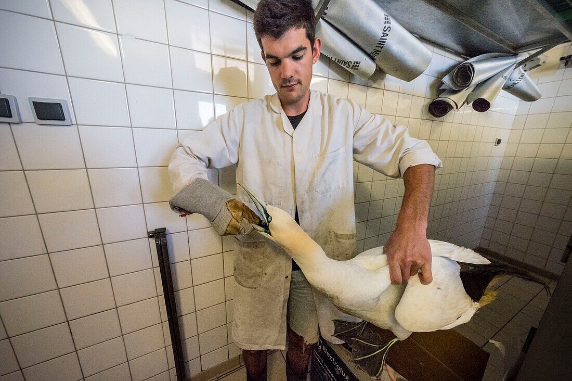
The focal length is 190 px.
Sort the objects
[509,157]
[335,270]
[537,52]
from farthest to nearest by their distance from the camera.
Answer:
[509,157]
[537,52]
[335,270]

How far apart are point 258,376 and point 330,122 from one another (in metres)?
1.49

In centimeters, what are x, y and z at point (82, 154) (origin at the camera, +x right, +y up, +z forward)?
(-87, 15, 83)

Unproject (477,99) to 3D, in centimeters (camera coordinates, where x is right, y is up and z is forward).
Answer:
(157, 75, 160)

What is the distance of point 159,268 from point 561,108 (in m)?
3.23

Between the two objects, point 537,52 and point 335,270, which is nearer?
point 335,270

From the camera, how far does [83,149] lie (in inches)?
32.7

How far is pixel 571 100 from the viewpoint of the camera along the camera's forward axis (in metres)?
1.54

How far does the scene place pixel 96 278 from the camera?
960 millimetres

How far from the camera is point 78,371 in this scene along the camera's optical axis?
1.02 meters

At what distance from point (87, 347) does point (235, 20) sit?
1823 mm

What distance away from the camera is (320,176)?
2.96 feet

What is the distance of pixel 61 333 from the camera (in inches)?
37.4

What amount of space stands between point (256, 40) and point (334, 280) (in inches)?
46.5

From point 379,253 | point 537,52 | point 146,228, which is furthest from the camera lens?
point 537,52

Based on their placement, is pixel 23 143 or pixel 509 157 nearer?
pixel 23 143

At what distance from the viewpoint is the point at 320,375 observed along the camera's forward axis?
1117 millimetres

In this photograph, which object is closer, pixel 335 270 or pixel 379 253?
pixel 335 270

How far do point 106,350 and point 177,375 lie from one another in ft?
1.42

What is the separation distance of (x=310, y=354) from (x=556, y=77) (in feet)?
9.66

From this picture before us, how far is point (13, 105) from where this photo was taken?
70cm

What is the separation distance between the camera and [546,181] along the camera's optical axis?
1753mm

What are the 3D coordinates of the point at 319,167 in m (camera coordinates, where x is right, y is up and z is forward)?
(0.15, 0.10, 0.90)
